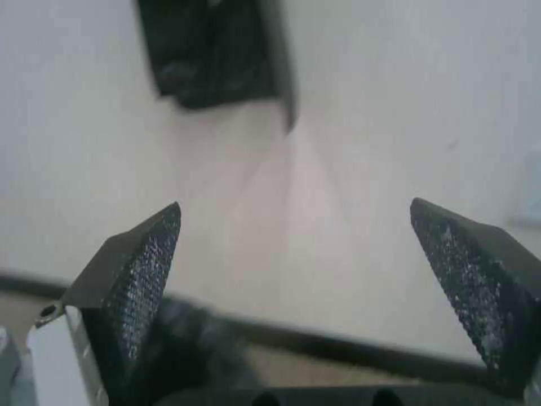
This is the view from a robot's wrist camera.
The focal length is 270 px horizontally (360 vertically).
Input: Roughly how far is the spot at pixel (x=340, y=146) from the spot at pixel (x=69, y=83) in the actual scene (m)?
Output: The spot at pixel (x=340, y=146) and the spot at pixel (x=69, y=83) are 0.476 metres apart.
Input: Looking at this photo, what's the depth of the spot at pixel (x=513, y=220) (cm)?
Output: The spot at pixel (x=513, y=220) is at a depth of 44.2 centimetres.
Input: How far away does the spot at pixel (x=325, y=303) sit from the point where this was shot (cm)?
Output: The camera is separated from the spot at pixel (x=325, y=303) by 56.8 centimetres.
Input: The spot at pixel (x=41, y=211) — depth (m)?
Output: The spot at pixel (x=41, y=211) is at a depth of 0.601 metres.
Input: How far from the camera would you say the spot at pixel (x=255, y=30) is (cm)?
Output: The spot at pixel (x=255, y=30) is at a depth of 36.7 centimetres.
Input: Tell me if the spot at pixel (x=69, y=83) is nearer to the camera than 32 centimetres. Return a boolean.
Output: false
